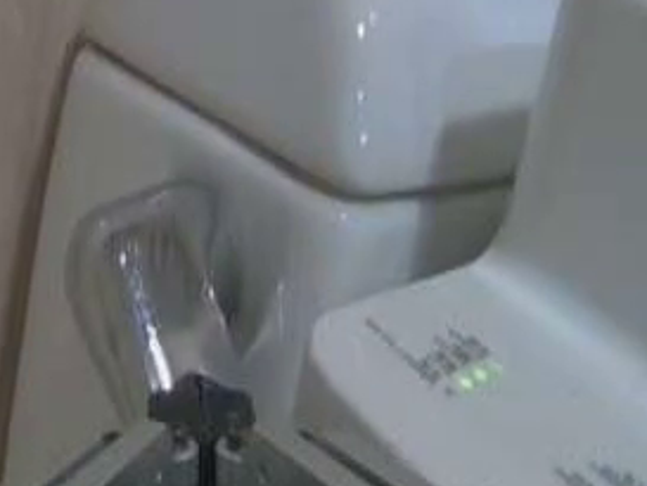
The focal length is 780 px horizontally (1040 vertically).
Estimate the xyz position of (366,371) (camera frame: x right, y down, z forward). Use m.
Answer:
(0.009, 0.022, 0.187)

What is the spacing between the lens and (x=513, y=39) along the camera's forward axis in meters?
0.298

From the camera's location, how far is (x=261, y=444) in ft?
0.525

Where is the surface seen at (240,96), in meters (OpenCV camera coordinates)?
(-0.029, -0.038, 0.262)

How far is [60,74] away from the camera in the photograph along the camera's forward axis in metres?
0.343

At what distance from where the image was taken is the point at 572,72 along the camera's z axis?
225mm

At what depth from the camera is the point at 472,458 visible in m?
0.177

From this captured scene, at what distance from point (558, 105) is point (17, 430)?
258 millimetres

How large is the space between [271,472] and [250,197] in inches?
4.38

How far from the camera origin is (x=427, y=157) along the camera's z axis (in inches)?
10.33

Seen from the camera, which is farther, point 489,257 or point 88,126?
point 88,126

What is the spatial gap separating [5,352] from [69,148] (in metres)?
0.091

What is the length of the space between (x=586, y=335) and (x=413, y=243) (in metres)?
0.059

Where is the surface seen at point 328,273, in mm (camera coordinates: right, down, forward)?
(0, 7, 242)

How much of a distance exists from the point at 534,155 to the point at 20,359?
0.254 metres

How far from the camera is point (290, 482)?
15.0 centimetres

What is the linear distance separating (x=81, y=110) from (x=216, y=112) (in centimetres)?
8.0

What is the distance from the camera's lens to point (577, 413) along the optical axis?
0.659ft

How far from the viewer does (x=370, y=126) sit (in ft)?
0.798
